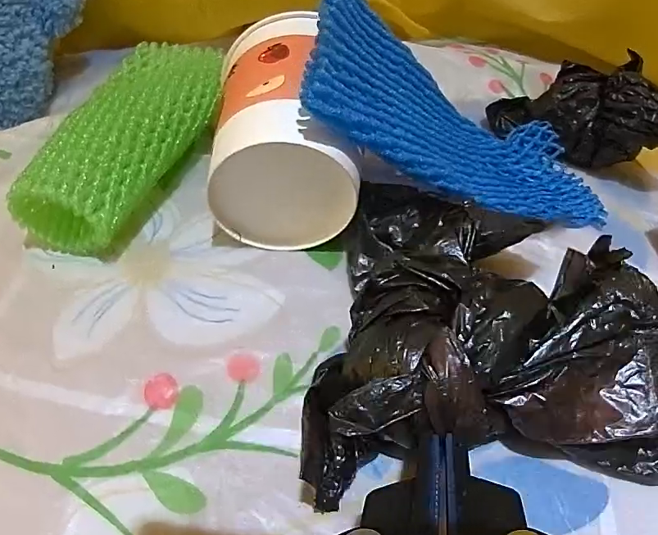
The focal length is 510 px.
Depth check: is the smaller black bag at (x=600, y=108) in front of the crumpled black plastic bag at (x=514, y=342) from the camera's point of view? nope
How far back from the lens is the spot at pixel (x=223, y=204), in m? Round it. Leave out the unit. 0.17
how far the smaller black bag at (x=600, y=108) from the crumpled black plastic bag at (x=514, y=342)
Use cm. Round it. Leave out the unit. 19
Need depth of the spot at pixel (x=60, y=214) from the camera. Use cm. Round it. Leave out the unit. 17
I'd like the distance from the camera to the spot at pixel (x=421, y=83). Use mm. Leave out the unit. 185
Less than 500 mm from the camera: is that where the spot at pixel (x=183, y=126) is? yep
